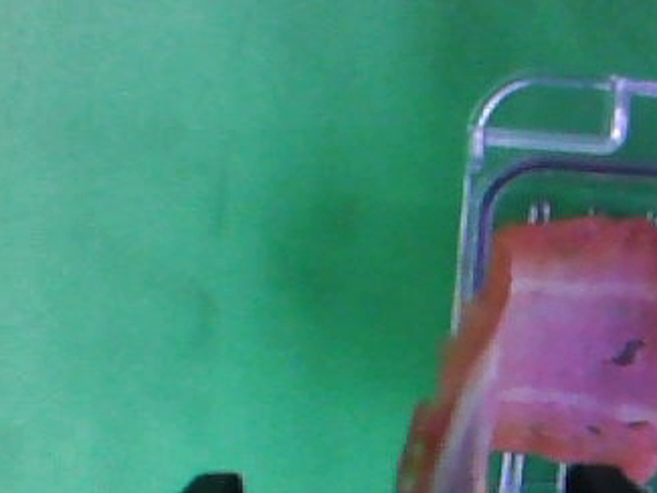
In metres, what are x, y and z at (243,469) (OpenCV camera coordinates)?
(-0.017, 0.044, 0.198)

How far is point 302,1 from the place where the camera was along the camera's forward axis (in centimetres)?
18.5

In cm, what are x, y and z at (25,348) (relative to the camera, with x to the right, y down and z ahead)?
(-5.8, 2.0, 19.7)

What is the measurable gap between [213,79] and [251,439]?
0.229 feet

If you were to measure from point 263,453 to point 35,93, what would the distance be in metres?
0.081

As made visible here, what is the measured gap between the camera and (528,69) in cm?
18.4

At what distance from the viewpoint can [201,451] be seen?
0.198 metres

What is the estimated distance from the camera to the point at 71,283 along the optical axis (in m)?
0.195

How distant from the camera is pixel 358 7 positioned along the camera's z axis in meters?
0.185

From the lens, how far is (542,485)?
19.5cm

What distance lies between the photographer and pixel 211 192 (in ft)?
0.627

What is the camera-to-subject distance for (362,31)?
0.185m

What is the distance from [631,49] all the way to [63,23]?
104 mm

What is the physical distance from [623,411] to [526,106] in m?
0.061

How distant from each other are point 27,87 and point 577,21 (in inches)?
4.02

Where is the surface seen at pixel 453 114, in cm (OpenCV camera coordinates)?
(2.4, -2.5, 18.6)

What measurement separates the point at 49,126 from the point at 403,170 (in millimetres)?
66

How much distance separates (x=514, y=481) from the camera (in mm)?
195
